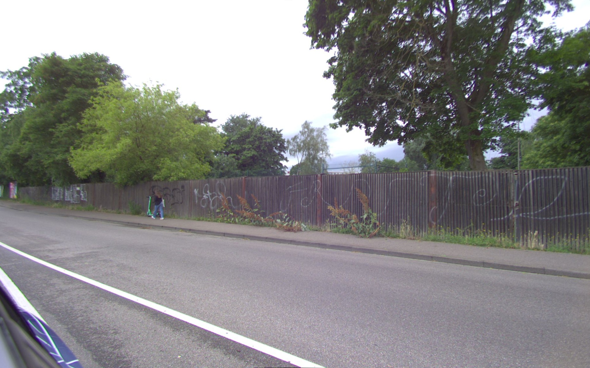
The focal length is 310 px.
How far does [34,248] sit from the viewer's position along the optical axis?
831cm

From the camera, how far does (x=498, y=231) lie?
825cm

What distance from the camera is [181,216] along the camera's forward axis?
16704 mm

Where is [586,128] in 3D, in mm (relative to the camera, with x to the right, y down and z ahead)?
(19680, -3519, 20404)

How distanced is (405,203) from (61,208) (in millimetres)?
28448

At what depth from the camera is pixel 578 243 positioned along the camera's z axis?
24.0ft

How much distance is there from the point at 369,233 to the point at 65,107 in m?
22.8

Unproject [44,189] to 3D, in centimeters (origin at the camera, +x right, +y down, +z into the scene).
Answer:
(-2628, 66, 3276)

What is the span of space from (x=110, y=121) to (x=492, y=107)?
19502mm

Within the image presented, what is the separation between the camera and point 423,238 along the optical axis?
9.08 meters

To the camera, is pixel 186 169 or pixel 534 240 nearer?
pixel 534 240

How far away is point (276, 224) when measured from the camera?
11.1m

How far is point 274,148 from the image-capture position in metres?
67.4

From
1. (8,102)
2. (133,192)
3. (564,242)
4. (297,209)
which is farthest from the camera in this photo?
(8,102)

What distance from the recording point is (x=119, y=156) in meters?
15.9

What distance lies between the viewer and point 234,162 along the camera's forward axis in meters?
58.1

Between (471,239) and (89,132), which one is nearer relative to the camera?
(471,239)

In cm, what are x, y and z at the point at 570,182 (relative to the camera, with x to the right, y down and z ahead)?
(681, 0, 745)

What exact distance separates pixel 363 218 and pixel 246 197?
5.63 metres

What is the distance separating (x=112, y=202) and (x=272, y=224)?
602 inches

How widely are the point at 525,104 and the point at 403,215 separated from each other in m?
8.31

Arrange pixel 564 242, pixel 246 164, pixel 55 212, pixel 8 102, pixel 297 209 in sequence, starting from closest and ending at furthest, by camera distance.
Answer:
1. pixel 564 242
2. pixel 297 209
3. pixel 55 212
4. pixel 8 102
5. pixel 246 164

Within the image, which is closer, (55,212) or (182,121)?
(182,121)
